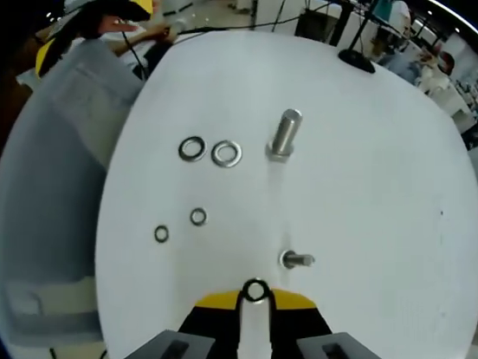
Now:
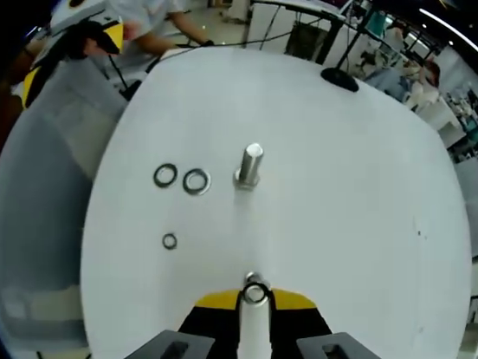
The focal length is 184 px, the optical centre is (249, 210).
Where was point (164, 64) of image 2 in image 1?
[180, 45]
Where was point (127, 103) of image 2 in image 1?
[144, 81]
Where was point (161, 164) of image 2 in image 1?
[186, 137]
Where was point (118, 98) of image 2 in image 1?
[132, 78]
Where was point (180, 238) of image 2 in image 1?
[209, 213]
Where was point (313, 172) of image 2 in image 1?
[342, 147]
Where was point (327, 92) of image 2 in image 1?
[346, 73]
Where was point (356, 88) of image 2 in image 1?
[373, 70]
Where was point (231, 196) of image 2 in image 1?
[264, 167]
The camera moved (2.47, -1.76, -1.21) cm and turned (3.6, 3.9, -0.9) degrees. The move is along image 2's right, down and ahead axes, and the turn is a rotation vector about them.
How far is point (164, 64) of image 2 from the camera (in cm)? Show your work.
Same point in image 1: (180, 45)
Lens distortion: too large to triangulate
Estimated depth ≈ 29.1 cm
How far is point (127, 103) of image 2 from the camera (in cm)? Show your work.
Same point in image 1: (144, 81)
Lens distortion: too large to triangulate
Estimated depth ≈ 25.2 cm
